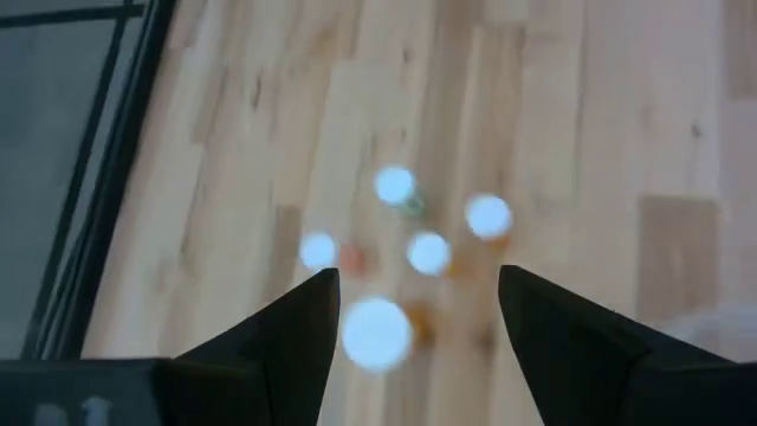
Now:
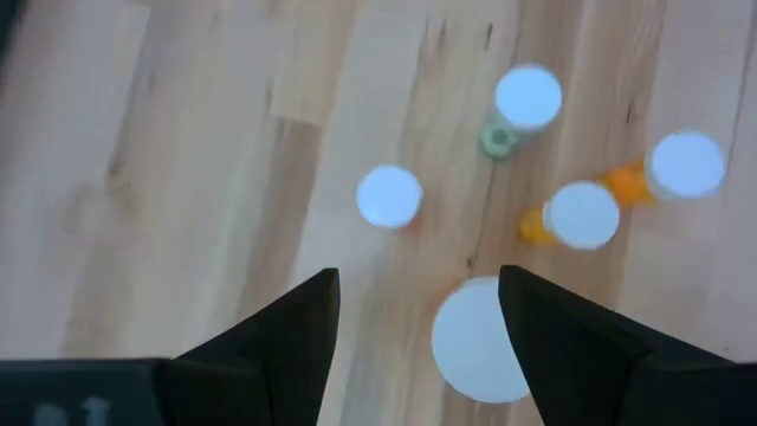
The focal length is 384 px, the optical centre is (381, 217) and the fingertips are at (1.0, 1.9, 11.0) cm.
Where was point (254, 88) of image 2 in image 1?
[262, 187]
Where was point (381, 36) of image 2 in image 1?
[336, 144]
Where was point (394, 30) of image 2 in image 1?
[344, 140]
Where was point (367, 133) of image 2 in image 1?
[330, 208]
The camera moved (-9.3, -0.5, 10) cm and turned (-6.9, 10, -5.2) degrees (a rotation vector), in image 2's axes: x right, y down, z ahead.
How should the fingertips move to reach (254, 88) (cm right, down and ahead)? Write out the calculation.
Match in image 1: (262, 187)
Lens distortion: small
Corrected for the turn = (262, 187) rotated by (6.9, -10, 5.2) degrees = (186, 121)
Shift in x = 186 - 254 = -68 px
Pixels from centre = 186 - 381 = -195 px
Depth = (focal length * move right - pixels from centre * move ahead) / shift = (384 * (-9.3) - (-195) * 10) / (-68) = (-3571.2 - (-1950)) / (-68) = -1621.2 / (-68) = 23.8 cm
Right of the camera = (x - centre x) * depth / focal length = (254 - 381) * 23.8 / 384 = -7.9 cm
Down from the camera = (y - centre y) * depth / focal length = (88 - 217) * 23.8 / 384 = -8.0 cm
Offset = (right, down, depth) - fingertips = (-7.9, -8.0, 23.8) - (1.0, 1.9, 11.0) = (-8.9, -9.9, 12.8) cm
Between the fingers? no
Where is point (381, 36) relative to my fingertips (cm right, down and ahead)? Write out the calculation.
Match in image 1: (336, 144)
Lens distortion: small
Corrected for the turn = (336, 144) rotated by (6.9, -10, 5.2) degrees = (273, 84)
Shift in x = 273 - 381 = -108 px
Pixels from centre = 273 - 381 = -108 px
Depth = (focal length * move right - pixels from centre * move ahead) / shift = (384 * (-9.3) - (-108) * 10) / (-108) = (-3571.2 - (-1080)) / (-108) = -2491.2 / (-108) = 23.1 cm
Right of the camera = (x - centre x) * depth / focal length = (381 - 381) * 23.1 / 384 = 0.0 cm
Down from the camera = (y - centre y) * depth / focal length = (36 - 217) * 23.1 / 384 = -10.9 cm
Offset = (right, down, depth) - fingertips = (0.0, -10.9, 23.1) - (1.0, 1.9, 11.0) = (-1.0, -12.8, 12.1) cm
Between the fingers? no
